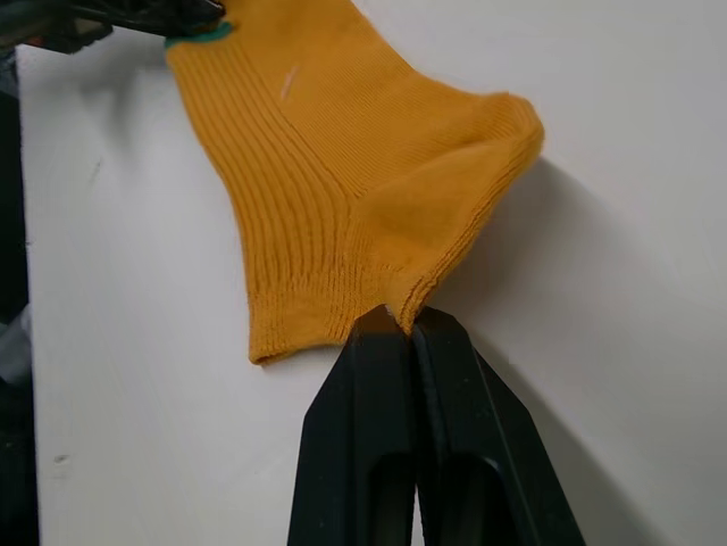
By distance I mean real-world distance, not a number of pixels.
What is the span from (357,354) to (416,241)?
1.73 inches

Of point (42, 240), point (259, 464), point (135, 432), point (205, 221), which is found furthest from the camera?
point (42, 240)

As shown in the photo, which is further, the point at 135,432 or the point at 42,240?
the point at 42,240

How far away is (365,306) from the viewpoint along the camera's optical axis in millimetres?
112

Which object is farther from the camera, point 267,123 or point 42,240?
point 42,240

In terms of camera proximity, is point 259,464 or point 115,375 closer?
point 259,464

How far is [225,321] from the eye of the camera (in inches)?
5.40

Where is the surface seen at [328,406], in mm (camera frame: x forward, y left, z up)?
(67, 5, -20)

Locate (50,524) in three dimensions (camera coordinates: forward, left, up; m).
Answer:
(0.133, 0.094, -0.076)

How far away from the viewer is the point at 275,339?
0.121m

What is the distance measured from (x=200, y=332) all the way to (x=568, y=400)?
0.105m

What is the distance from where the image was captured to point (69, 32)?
0.217 meters

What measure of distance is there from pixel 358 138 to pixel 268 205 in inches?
1.40

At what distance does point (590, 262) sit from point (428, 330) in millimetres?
53

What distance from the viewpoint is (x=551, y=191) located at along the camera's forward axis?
116 mm

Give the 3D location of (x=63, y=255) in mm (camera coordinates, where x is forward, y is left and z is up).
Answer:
(188, 127, 7)

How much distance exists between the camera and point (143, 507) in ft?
0.406

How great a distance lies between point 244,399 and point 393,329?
0.063 metres

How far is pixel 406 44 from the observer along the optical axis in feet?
0.533

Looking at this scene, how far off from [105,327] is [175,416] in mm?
52

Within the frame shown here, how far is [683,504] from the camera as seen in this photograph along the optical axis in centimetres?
8.3

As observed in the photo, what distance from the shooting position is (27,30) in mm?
202

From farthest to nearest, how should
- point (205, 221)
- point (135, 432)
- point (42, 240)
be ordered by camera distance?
point (42, 240) → point (205, 221) → point (135, 432)
